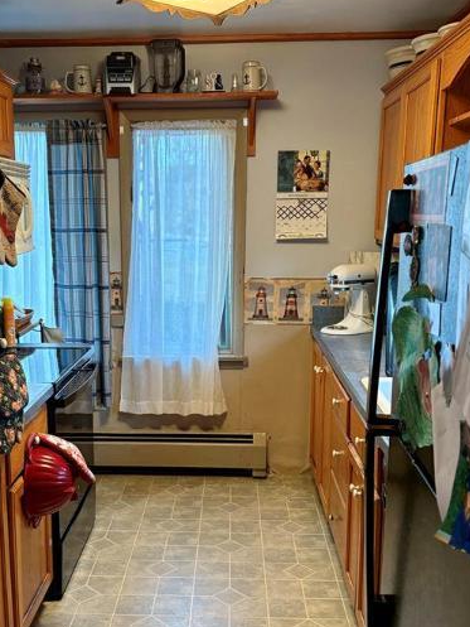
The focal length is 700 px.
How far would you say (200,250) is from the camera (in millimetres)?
4103

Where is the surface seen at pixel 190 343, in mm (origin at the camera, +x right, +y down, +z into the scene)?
(-265, 183, 4143)

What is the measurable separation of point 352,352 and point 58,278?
1808 mm

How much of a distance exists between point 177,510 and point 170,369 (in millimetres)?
874

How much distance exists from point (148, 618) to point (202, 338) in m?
1.83

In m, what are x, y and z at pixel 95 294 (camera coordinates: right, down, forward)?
(-0.82, -0.11, 4.08)

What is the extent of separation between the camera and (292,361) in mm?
4238

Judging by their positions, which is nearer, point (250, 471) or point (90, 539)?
point (90, 539)

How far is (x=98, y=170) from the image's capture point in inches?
158

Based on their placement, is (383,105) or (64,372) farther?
(383,105)

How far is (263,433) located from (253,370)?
1.28ft

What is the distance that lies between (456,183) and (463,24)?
6.38 ft

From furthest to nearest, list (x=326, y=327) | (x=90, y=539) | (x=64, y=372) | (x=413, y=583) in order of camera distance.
(x=326, y=327) > (x=90, y=539) > (x=64, y=372) > (x=413, y=583)

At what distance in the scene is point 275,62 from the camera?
4.02m

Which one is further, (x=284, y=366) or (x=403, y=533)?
(x=284, y=366)

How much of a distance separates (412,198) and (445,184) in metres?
0.19

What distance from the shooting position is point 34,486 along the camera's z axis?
7.52 ft

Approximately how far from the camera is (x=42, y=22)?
3.68 meters

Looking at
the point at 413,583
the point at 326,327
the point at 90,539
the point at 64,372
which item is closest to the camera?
the point at 413,583

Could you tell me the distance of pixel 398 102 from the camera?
3.65 metres

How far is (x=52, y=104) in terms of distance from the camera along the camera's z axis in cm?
398

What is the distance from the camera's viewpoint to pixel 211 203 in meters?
4.08

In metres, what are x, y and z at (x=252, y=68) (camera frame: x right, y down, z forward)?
(0.09, -1.31, 3.89)
